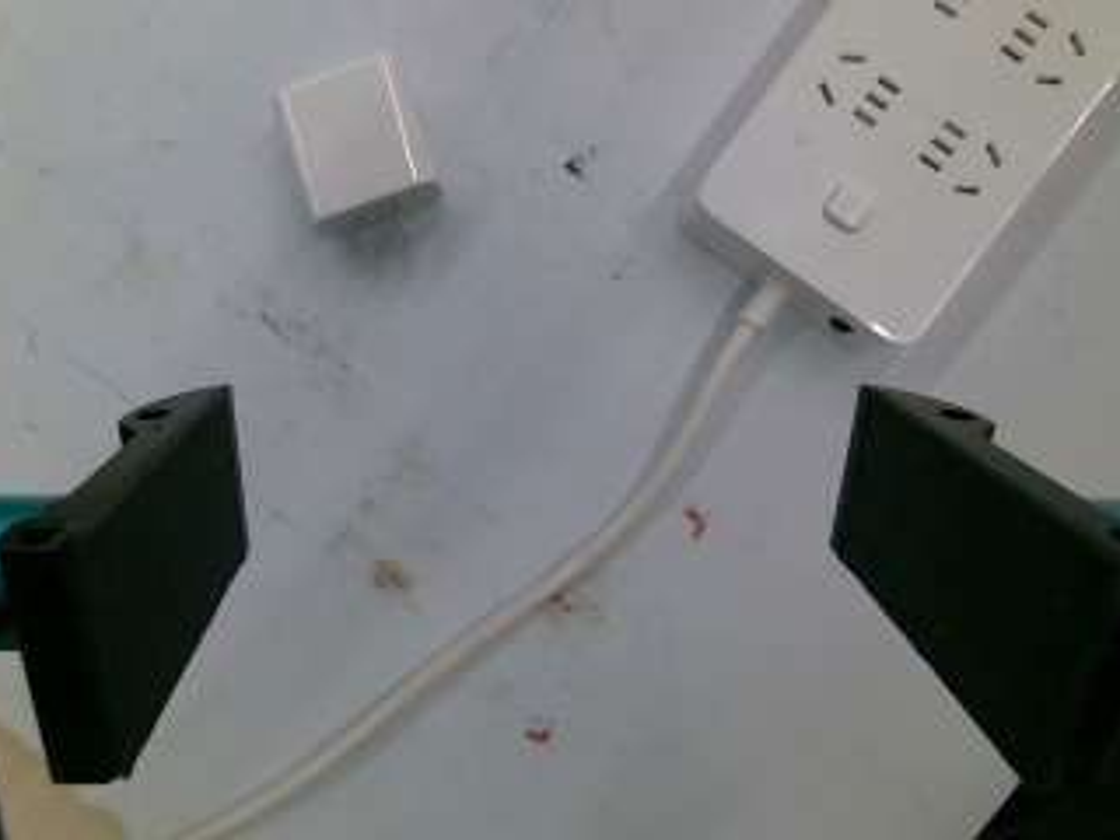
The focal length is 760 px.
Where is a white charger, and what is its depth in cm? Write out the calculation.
Location: (362, 155)
Endpoints: (330, 74), (382, 219)
Apparent size = √((382 − 330)² + (219 − 74)²) = 154 px
True size ≈ 5.0 cm
Depth = focal length × true size / apparent size = 760 × 5.0 / 154 = 24.7 cm
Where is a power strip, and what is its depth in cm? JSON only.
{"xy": [932, 99], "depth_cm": 24.0}
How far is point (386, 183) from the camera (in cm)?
25.3
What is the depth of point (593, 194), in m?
0.276
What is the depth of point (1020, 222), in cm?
26.5
